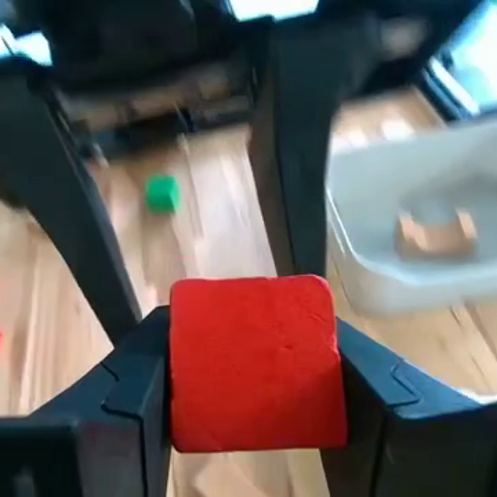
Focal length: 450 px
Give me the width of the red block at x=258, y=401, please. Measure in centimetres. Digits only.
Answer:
3.0
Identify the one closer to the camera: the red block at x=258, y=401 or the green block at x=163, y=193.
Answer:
red block
